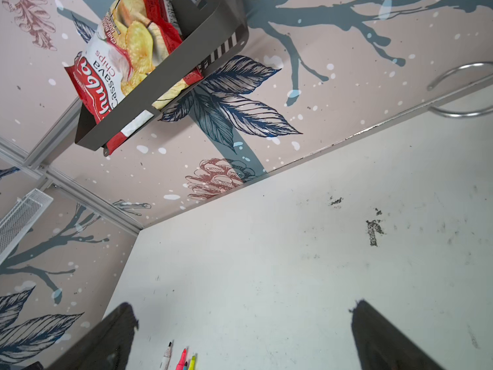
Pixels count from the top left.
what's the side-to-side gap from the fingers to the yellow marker 3.9 inches left
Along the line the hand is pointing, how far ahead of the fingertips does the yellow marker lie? 6.6 inches
